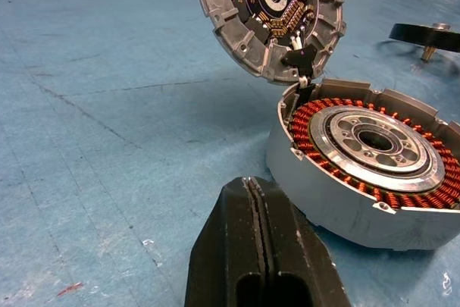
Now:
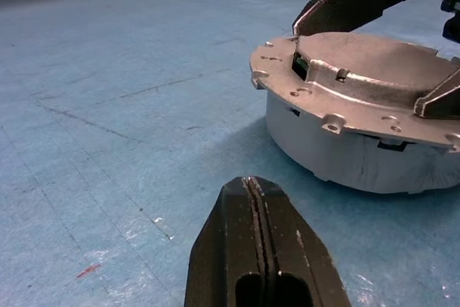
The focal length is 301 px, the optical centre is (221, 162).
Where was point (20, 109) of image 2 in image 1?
[13, 83]
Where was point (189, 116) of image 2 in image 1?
[190, 126]
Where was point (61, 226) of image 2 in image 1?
[45, 233]
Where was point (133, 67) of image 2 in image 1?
[139, 56]
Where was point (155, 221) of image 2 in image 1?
[144, 243]
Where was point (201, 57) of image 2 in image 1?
[210, 58]
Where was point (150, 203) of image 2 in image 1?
[141, 221]
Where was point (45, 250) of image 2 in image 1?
[27, 259]
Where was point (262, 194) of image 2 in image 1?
on the gripper
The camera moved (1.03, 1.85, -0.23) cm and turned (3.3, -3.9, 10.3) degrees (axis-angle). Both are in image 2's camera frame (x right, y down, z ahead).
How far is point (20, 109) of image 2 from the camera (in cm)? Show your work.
In image 1: (13, 83)
Lens distortion: small
Corrected for the turn = (13, 83) rotated by (-3.3, 3.9, -10.3) degrees = (35, 139)
Parallax in y = 139 − 109 = 30 px
Pixels from centre = 139 − 162 = -23 px
Depth = (focal length × move down − pixels from centre × move ahead) / parallax = (301 × 1.85 − (-23) × (-0.23)) / 30 = (556.85 − 5.29) / 30 = 551.56 / 30 = 18.4 cm
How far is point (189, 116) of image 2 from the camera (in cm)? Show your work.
In image 1: (190, 126)
Lens distortion: small
Corrected for the turn = (190, 126) rotated by (-3.3, 3.9, -10.3) degrees = (206, 148)
Parallax in y = 148 − 116 = 32 px
Pixels from centre = 148 − 162 = -14 px
Depth = (focal length × move down − pixels from centre × move ahead) / parallax = (301 × 1.85 − (-14) × (-0.23)) / 32 = (556.85 − 3.22) / 32 = 553.63 / 32 = 17.3 cm
